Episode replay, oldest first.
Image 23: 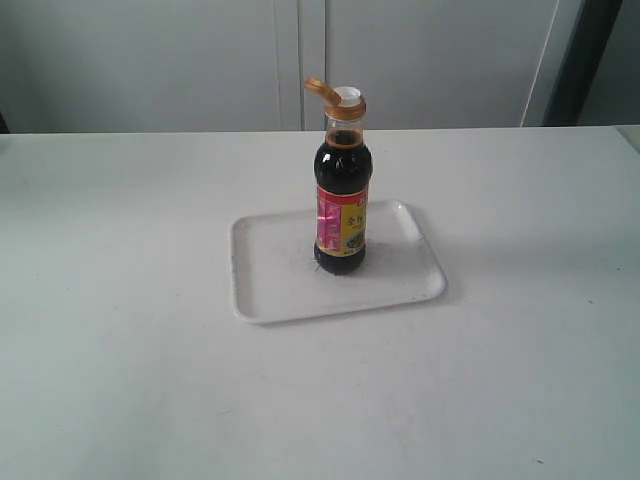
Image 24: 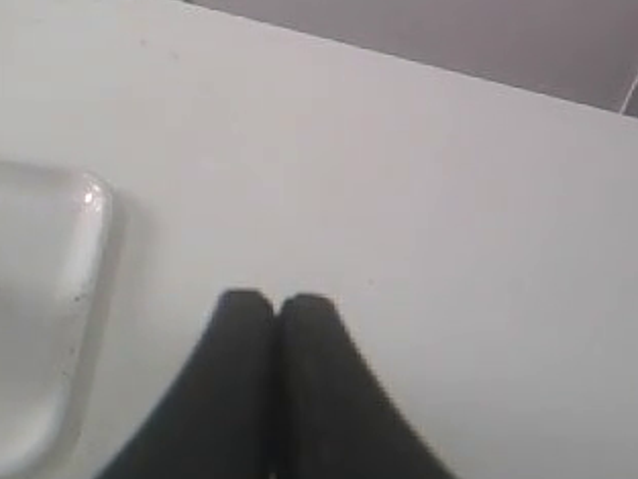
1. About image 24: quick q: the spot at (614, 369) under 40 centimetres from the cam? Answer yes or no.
No.
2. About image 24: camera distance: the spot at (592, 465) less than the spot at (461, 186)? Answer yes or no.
Yes.
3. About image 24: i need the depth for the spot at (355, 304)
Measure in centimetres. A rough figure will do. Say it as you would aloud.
Fifty-three centimetres.
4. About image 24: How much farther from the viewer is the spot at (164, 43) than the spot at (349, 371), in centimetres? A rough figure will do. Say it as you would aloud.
Fifty-eight centimetres.
